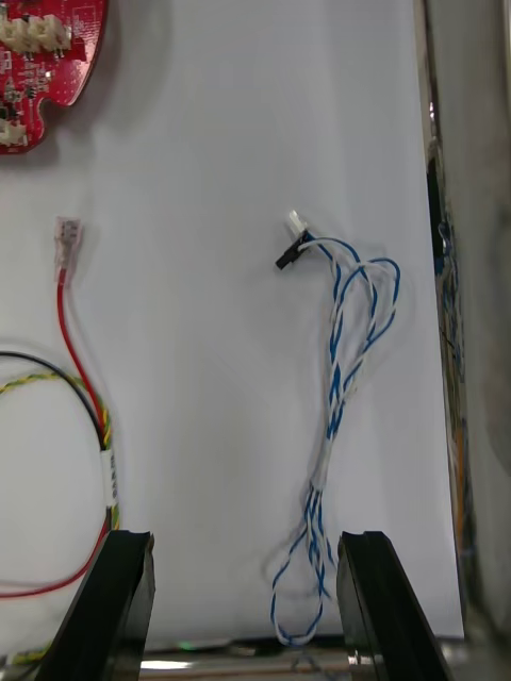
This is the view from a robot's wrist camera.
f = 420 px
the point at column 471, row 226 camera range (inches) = 4.9
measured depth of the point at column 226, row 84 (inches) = 5.2
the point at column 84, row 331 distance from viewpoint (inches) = 6.0
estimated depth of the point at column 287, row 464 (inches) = 6.1
